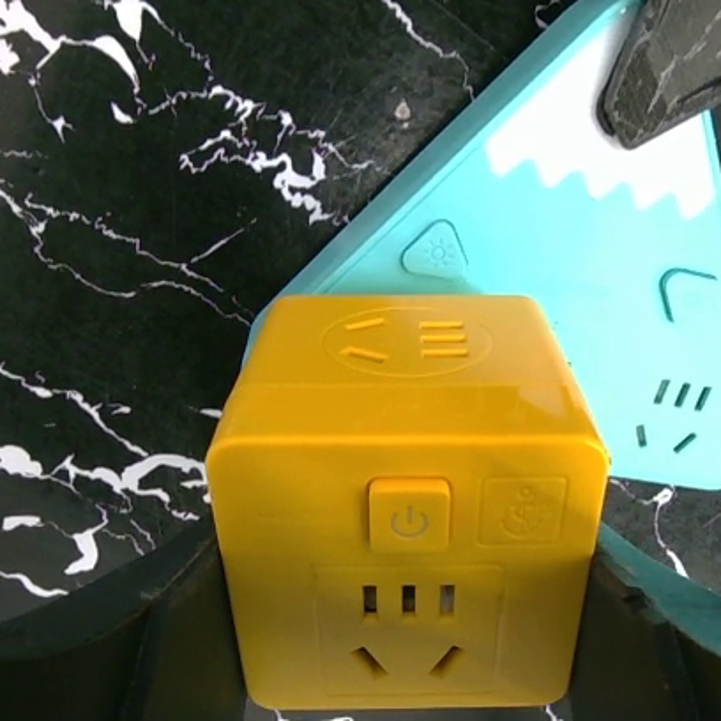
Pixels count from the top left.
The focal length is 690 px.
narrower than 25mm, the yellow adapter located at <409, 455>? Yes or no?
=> no
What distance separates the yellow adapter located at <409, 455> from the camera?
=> 9.7cm
